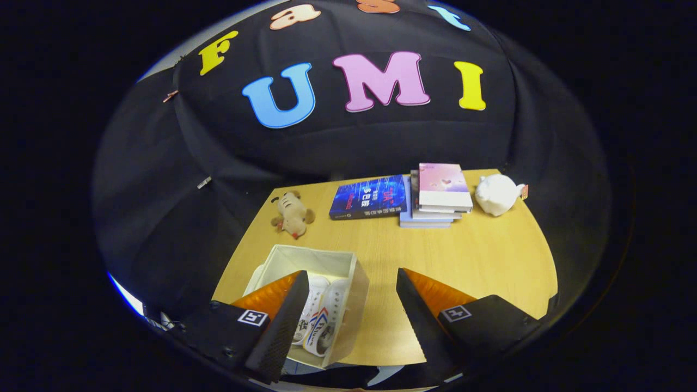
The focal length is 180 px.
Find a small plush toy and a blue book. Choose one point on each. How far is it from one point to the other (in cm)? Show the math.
Small plush toy: pixel (296, 216), depth ≈ 61.9 cm
Blue book: pixel (373, 197), depth ≈ 59.4 cm
Gap in the image plane ≈ 28.3 cm
Depth gap = 61.9 - 59.4 = 2.5 cm
Total distance = √(gap in the image plane² + depth gap²) = √(28.3² + 2.5²) = 28.4 cm
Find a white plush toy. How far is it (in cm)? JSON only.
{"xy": [497, 192], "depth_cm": 42.2}
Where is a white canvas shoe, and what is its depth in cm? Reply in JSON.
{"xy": [328, 309], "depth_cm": 36.2}
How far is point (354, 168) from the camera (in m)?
0.838
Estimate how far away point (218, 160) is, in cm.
81.2
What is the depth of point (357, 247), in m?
0.516
